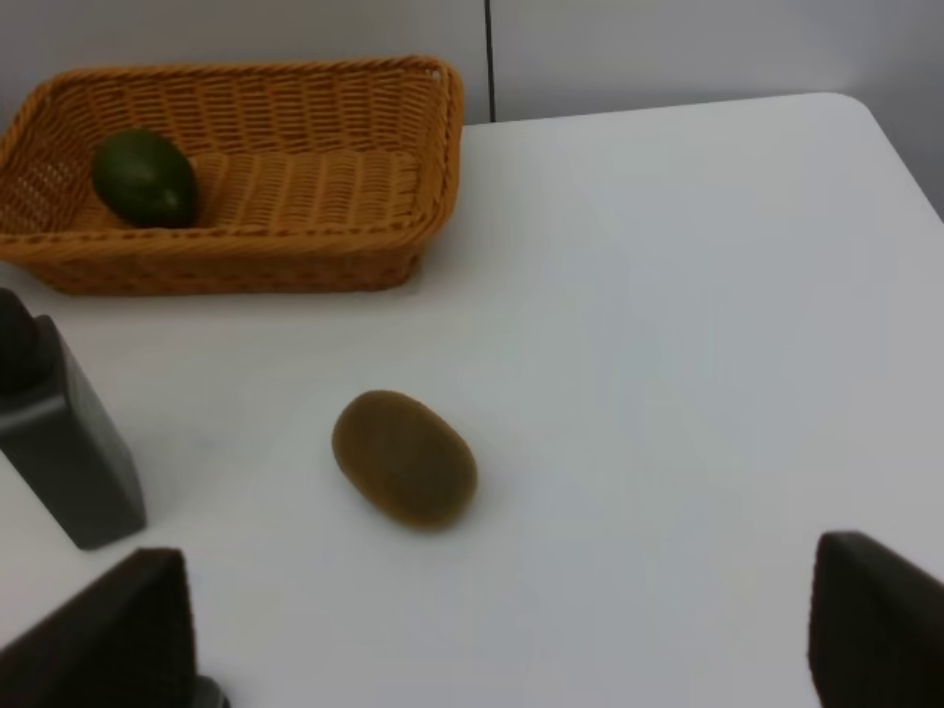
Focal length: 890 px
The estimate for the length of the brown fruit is 8.2 centimeters.
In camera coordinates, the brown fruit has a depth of 42.5 centimeters.
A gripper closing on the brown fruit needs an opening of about 5.4 centimeters.
